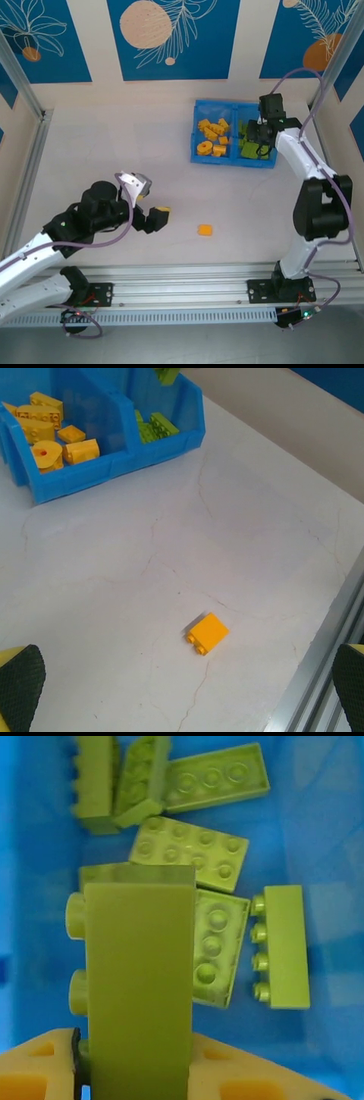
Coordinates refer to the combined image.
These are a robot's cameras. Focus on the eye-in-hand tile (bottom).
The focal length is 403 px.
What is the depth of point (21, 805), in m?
0.166
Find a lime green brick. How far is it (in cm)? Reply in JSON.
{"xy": [138, 993], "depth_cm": 7.1}
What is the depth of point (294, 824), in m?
0.226
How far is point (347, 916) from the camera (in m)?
0.166
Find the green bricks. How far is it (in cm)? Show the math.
Position in the image: (194, 849)
Edges: (135, 839), (241, 867)
Apparent size = sqrt((241 - 135)^2 + (867 - 839)^2) = 110 px
Real size ≈ 6.5 cm
Distance from the camera = focal length * real size / apparent size = 403 * 6.5 / 110 = 23.8 cm
